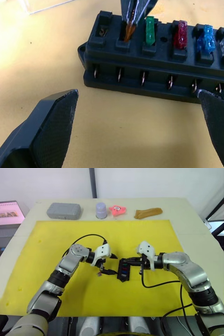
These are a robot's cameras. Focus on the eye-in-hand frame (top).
In the real scene, the fuses seen at 182,34 and the fuse box seen at 157,68 are separated by 2.6 centimeters, point to point.
The fuse box seen at 157,68 appears at a camera distance of 10.8 centimeters.
The depth at the fuses seen at 182,34 is 10.5 centimeters.
The depth at the point at 65,132 is 8.2 centimeters.
The point at 218,11 lies at a distance from the point at 34,63 of about 17.8 centimeters.
